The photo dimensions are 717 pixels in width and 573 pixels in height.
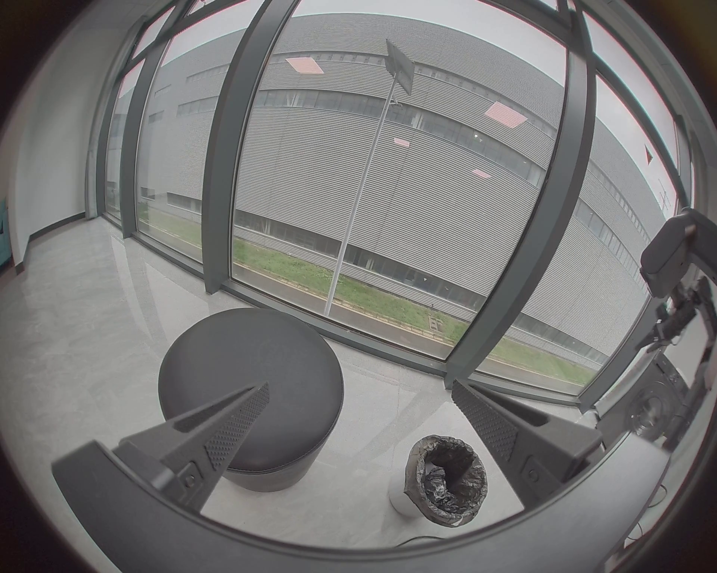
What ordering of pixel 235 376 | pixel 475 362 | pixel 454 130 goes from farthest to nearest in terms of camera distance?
1. pixel 475 362
2. pixel 454 130
3. pixel 235 376

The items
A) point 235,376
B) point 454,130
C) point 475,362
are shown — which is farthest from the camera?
point 475,362

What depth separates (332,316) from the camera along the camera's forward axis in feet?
3.400

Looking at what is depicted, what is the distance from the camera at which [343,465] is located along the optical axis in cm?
50.5

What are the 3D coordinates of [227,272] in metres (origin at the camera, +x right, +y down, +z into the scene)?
(-0.766, -0.097, 0.986)

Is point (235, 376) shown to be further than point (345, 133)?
No

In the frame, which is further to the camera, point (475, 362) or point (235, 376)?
point (475, 362)

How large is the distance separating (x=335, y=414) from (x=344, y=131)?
87.1 cm

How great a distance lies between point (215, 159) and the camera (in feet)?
1.959

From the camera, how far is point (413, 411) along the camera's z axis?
2.496 feet

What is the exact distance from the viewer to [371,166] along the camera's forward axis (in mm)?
665

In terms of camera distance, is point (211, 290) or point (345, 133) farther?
point (211, 290)

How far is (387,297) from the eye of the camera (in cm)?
91.9

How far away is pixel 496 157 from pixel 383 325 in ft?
3.002

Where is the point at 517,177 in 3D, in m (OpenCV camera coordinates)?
(0.612, -0.434, 0.557)

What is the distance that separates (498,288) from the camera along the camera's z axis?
2.470ft

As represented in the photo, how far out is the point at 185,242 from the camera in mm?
1013

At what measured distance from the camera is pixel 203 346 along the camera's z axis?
0.263m

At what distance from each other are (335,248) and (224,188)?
0.603 metres

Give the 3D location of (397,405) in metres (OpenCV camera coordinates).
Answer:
(0.169, 0.517, 0.770)

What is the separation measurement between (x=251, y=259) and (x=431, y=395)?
3.857ft

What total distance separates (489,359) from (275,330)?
1.138m

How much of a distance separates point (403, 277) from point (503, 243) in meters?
0.466
